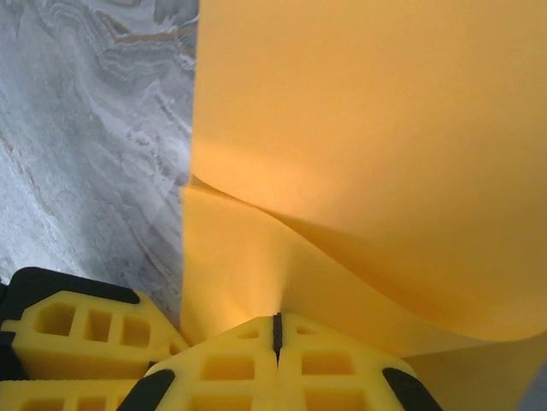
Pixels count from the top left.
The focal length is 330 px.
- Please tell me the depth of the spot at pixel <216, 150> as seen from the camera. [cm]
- 9.8 cm.
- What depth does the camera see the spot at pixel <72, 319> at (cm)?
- 11.1 cm.
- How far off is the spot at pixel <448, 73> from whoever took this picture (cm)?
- 6.0 cm.
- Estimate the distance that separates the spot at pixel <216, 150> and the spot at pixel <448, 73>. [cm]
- 6.2 cm.
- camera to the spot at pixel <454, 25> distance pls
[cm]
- 5.8 cm.
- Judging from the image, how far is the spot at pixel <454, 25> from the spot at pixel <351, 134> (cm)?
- 2.6 cm.
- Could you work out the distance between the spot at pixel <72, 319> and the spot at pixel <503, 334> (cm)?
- 12.2 cm.
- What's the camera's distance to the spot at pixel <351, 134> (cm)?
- 7.3 cm.
